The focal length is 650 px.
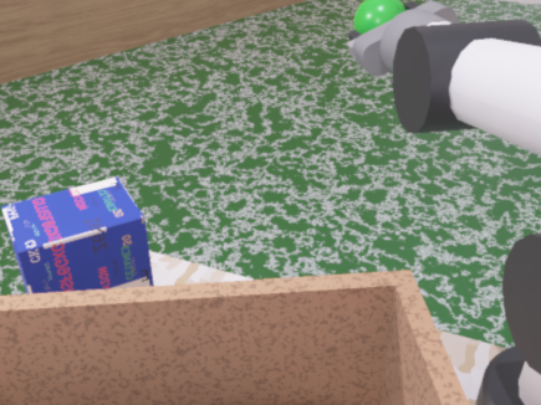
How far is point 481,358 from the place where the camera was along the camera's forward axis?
0.559 meters

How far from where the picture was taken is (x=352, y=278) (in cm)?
38.6

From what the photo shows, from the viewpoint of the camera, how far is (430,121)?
21.99 inches

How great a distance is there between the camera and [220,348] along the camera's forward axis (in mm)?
396

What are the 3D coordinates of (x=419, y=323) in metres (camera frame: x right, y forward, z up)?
(0.082, 0.355, -0.067)

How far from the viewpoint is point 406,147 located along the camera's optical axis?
2.670m

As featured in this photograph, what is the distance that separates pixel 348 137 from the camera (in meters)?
2.742

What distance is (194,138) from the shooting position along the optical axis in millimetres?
2733

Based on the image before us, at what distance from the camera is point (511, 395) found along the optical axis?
482mm

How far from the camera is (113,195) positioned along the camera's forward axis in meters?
0.481

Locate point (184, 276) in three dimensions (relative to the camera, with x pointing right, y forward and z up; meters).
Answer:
(-0.087, 0.650, -0.075)
